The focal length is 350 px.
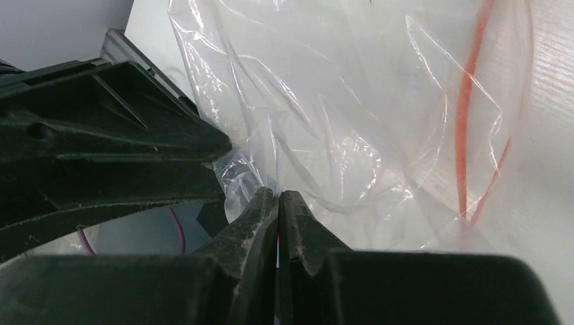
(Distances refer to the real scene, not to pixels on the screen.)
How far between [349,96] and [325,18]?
9.1 cm

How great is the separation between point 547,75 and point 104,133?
30.8cm

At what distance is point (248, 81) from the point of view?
435 millimetres

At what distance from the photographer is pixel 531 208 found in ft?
0.91

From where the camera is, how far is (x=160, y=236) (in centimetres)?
58.8

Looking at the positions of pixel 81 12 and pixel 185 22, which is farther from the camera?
pixel 81 12

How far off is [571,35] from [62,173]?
35.1cm

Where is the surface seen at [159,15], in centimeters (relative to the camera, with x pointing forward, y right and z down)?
(55.3, -20.9, -24.0)

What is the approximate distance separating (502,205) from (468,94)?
0.10 m

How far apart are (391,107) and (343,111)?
50 mm

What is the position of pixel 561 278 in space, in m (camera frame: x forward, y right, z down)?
(0.270, 0.213, 0.089)

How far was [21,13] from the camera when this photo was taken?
532 mm

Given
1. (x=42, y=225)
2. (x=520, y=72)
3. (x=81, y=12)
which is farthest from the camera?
(x=81, y=12)

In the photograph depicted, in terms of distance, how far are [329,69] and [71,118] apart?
0.26 metres

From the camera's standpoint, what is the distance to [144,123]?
0.17m

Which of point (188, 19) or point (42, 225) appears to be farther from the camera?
point (188, 19)

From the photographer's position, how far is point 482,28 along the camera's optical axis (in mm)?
285

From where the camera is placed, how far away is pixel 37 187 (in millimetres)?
171

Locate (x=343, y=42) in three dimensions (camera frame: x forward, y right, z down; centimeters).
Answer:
(35.7, 5.9, -12.5)

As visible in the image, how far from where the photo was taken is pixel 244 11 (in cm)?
43.5

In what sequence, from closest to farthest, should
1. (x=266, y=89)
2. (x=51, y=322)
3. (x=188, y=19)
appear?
(x=51, y=322) → (x=266, y=89) → (x=188, y=19)

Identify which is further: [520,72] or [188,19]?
[188,19]

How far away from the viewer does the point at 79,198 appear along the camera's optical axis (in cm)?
17.1
